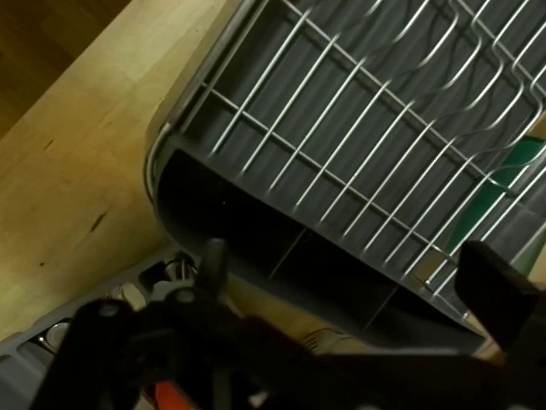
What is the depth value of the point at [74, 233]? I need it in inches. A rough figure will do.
16in
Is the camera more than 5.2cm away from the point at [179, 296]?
yes
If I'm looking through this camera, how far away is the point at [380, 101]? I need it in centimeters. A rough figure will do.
39cm
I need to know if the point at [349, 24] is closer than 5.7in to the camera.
no
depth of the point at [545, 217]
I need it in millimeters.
379mm
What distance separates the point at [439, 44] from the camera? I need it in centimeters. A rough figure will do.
39cm
